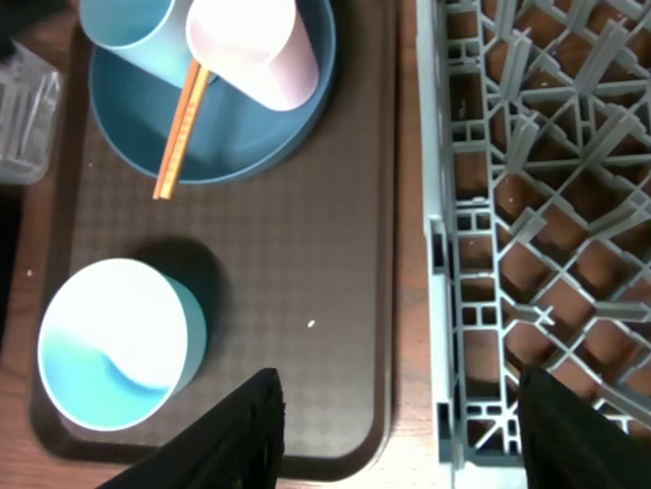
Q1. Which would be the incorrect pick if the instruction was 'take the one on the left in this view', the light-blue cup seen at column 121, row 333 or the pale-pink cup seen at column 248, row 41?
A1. The pale-pink cup.

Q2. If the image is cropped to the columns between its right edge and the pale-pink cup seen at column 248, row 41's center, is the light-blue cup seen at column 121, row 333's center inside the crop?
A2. No.

